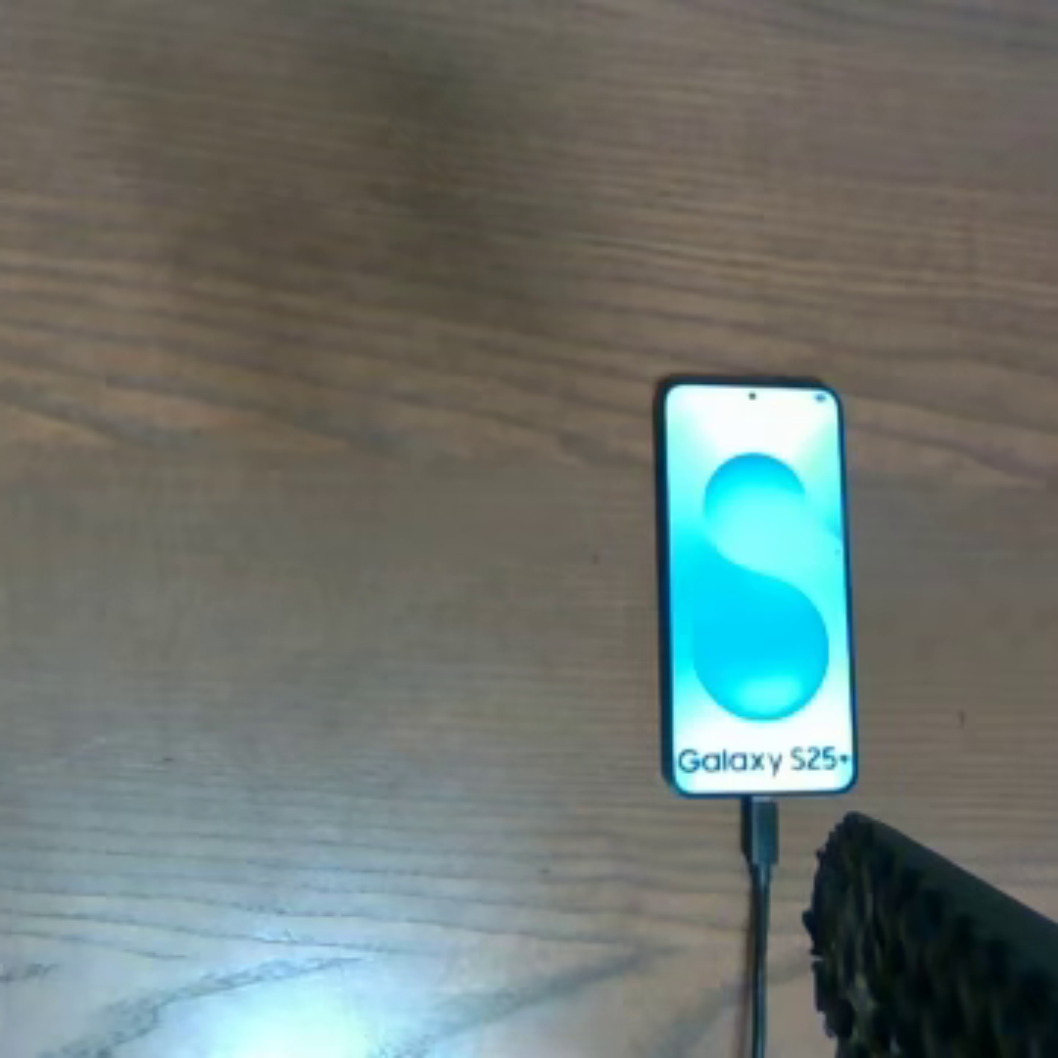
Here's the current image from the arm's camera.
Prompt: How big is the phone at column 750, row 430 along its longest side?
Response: 6 in

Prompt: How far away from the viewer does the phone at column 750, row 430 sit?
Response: 15 in

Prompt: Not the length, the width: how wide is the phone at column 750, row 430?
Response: 3 in

